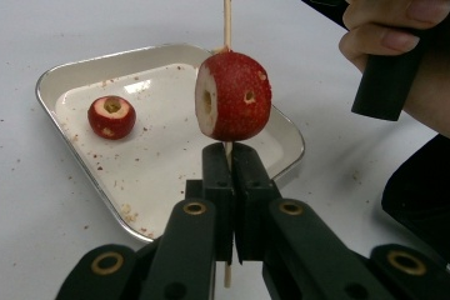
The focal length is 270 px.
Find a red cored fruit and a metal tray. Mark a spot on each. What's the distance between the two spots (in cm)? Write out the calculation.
Red cored fruit: at (111, 110), depth ≈ 17.5 cm
Metal tray: at (139, 166), depth ≈ 17.0 cm
Offset in the image plane ≈ 4.1 cm
Depth offset = 17.5 − 17.0 = 0.5 cm
Total distance = √(offset in the image plane² + depth offset²) = √(4.1² + 0.5²) = 4.1 cm
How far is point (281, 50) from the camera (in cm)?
33.6
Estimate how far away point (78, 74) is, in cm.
19.7
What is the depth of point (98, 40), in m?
0.249
